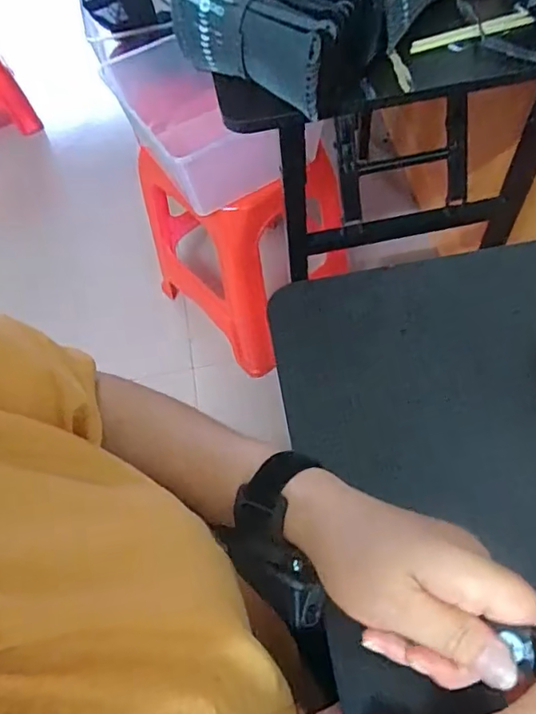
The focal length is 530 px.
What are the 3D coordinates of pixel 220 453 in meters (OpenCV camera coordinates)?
(-0.031, 0.067, 0.359)

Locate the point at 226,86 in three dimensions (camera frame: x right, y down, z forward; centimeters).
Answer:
(-4.7, -32.2, 66.4)

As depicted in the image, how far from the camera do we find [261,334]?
46.39 inches

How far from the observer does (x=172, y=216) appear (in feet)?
4.087

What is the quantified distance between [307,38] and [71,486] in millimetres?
490

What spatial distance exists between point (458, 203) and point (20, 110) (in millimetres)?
1417

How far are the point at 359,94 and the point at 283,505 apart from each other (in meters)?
0.499

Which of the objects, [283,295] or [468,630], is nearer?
[468,630]

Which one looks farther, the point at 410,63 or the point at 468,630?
the point at 410,63

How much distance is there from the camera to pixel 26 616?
0.183m

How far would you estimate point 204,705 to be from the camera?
0.227 meters

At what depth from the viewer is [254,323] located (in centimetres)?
116.9

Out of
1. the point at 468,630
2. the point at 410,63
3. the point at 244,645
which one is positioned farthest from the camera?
the point at 410,63

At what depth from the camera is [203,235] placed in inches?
51.18

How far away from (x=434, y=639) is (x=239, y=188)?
77.7 centimetres

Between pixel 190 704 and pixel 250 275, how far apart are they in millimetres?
933

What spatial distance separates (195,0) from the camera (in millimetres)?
595

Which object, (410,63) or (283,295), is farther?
(410,63)

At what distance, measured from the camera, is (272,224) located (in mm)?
1011

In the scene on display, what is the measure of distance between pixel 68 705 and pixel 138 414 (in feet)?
0.688

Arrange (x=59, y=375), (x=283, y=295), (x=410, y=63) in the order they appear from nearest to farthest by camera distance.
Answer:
(x=59, y=375), (x=283, y=295), (x=410, y=63)

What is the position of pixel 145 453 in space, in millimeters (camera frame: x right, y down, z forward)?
(-80, 67, 359)

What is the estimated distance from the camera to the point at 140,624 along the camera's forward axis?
21.6cm
